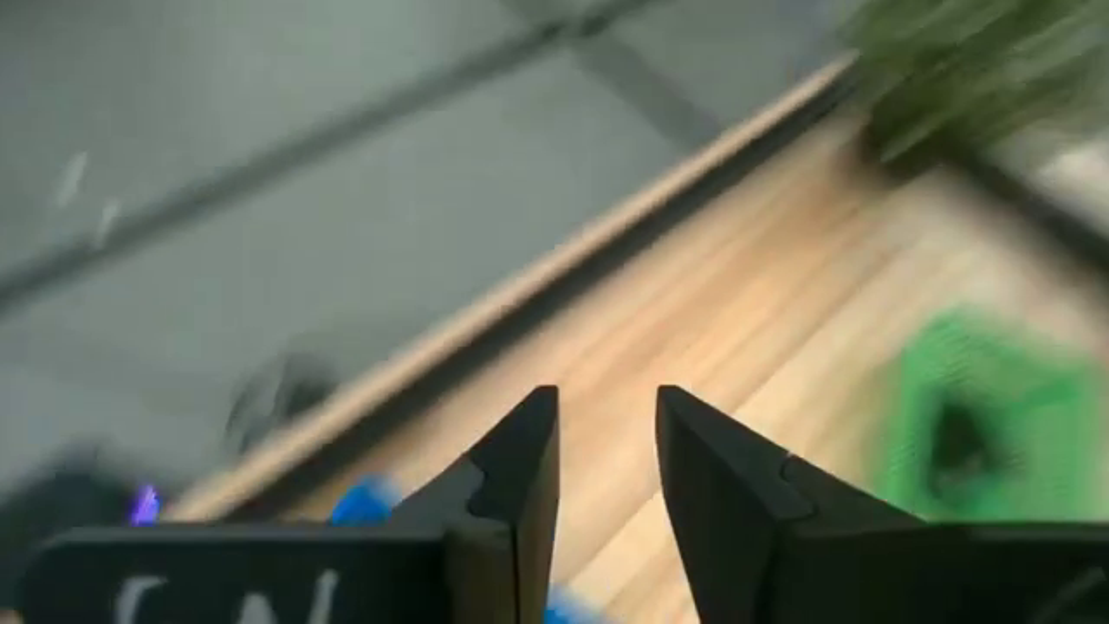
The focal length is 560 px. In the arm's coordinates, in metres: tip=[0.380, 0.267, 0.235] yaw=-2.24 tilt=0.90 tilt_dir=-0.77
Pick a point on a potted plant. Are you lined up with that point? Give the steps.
Potted plant: at (979, 70)
Where the gripper would land if lowered vertically: (526, 572)
Offset right in the image ≈ 0.282 m
Offset up in the image ≈ 0.291 m
Image right, in the arm's axes = (cos(yaw), sin(yaw)) = (cos(-2.24), sin(-2.24)) = (-0.620, -0.784)
Image up, in the arm's axes = (-sin(yaw), cos(yaw)) = (0.784, -0.620)
Move = offset right × image right + offset up × image up = 0.282 × (-0.620, -0.784) + 0.291 × (0.784, -0.620) = (0.053, -0.402) m
Target = tip + move = (0.380, 0.267) + (0.053, -0.402) = (0.433, -0.135) m
Length of the move = √(0.053² + (-0.402)²) = 0.405 m
Lined up (within 0.02 m)? 0.405 ≥ 0.02, so no
